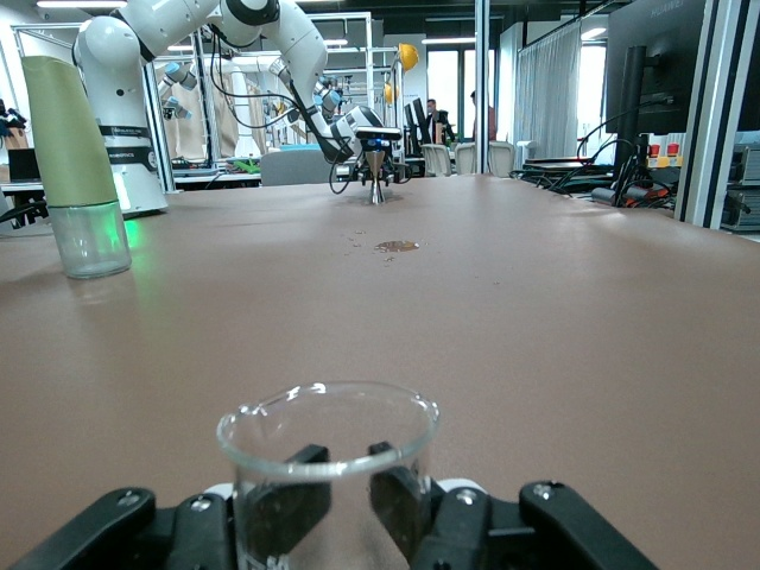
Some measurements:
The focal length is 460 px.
### Would the cup need a longer hook than the metal jigger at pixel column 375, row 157 to pull it in to the camera?
no

### Which of the cup or the metal jigger would a ball rolled straight from the camera at constant speed hit first, if aimed at each in turn?
the cup

